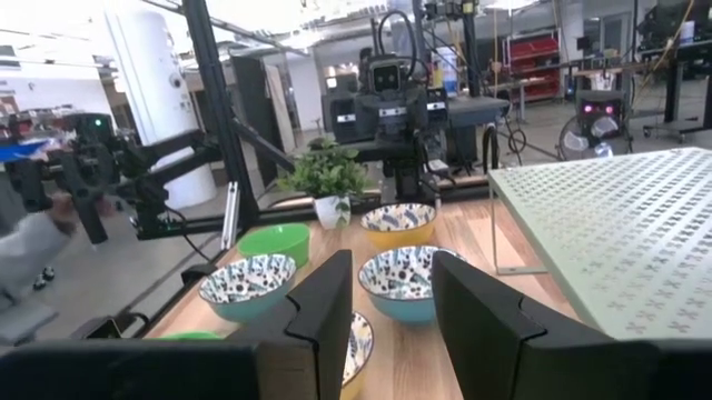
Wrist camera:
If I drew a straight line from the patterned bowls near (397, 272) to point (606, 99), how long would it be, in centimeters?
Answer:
398.9 centimeters
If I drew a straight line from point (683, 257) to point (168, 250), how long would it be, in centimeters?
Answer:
343.9 centimeters
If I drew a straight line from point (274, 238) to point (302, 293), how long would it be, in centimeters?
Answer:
58.4 centimeters
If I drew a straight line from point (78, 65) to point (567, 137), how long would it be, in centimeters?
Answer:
527.0 centimeters
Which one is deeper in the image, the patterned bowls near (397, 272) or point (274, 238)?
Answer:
Point (274, 238), it's more distant.
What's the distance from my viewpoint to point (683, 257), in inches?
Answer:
About 7.8 inches from the camera.
